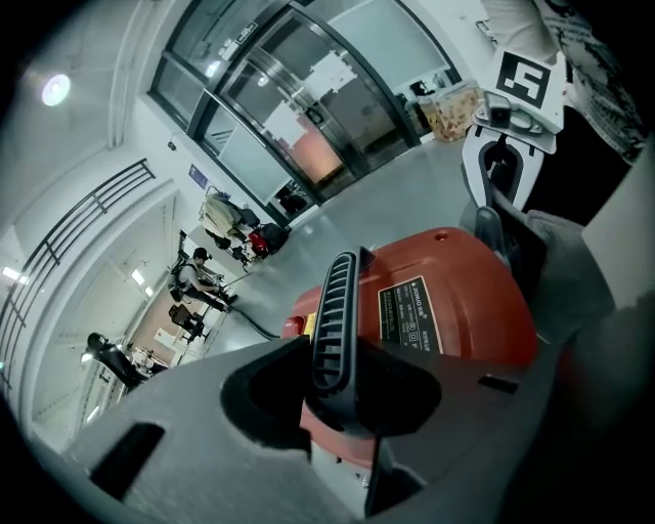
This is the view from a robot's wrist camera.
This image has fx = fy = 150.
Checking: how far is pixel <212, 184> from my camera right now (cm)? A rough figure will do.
223 cm
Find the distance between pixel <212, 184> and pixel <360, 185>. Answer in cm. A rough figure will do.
255 cm
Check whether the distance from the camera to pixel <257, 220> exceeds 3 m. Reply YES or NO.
NO
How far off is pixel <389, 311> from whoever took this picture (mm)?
95 mm
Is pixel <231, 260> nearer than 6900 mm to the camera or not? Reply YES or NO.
YES
